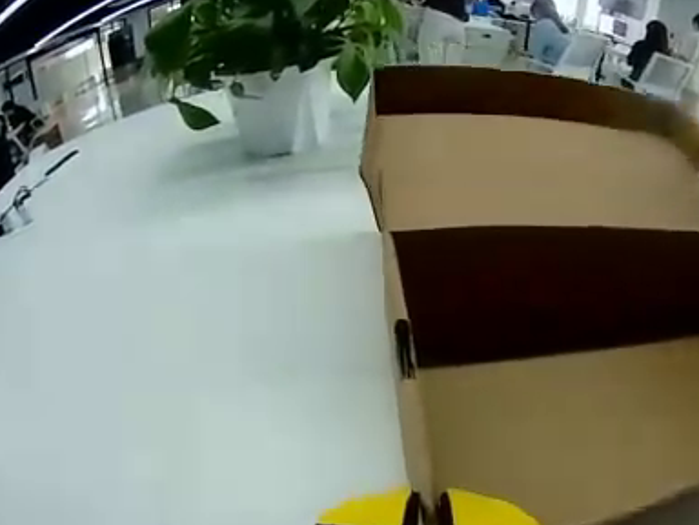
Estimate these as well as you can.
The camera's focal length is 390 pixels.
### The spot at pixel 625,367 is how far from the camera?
About 20.1 centimeters

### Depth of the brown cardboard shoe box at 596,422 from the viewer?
About 17.8 centimeters

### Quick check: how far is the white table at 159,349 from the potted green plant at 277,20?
About 34.0 centimeters

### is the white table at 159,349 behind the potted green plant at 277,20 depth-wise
No

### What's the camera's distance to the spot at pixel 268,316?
About 28.9 centimeters

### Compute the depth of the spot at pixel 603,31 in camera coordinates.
About 250.5 centimeters

